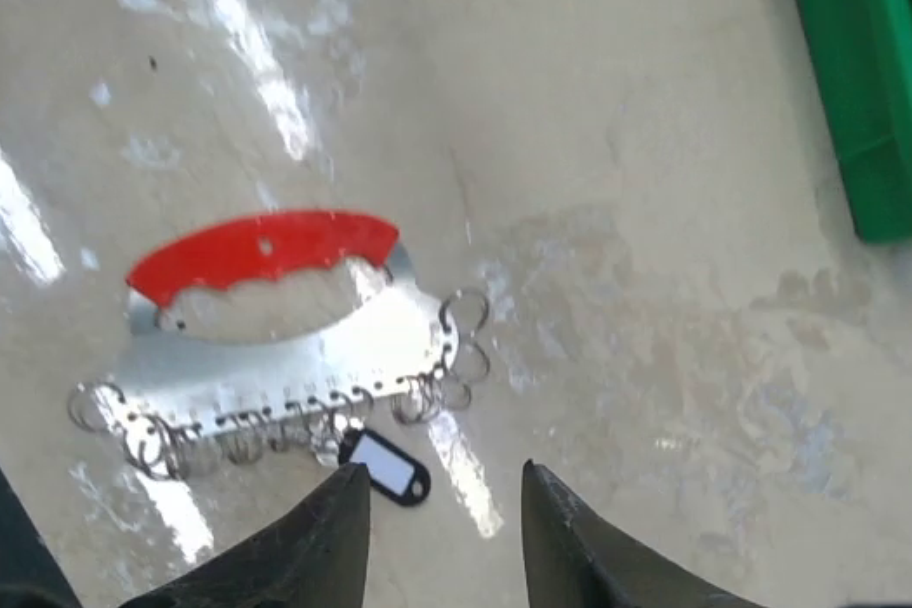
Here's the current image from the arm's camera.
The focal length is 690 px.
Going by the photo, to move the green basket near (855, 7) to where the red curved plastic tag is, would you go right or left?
Left.
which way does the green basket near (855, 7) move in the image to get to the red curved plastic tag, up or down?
Down.
